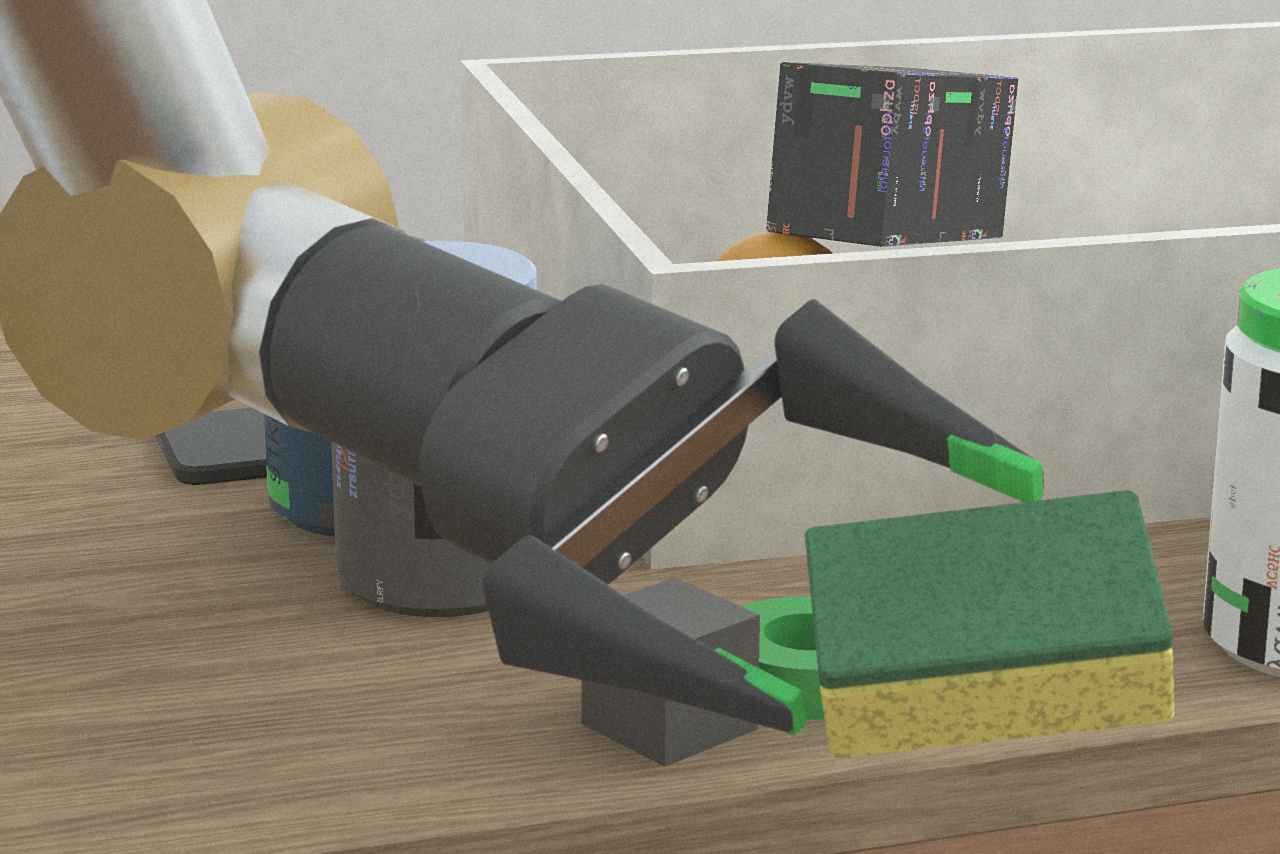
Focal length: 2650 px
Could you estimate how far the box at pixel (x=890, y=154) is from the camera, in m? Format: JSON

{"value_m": 1.170}

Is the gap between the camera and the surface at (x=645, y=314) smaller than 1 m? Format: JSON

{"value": true}

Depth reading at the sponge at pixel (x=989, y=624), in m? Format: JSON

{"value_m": 0.658}

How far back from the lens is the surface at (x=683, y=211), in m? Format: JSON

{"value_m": 1.406}

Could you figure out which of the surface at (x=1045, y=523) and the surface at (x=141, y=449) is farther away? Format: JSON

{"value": "surface at (x=141, y=449)"}

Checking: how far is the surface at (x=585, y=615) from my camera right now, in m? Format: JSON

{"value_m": 0.687}

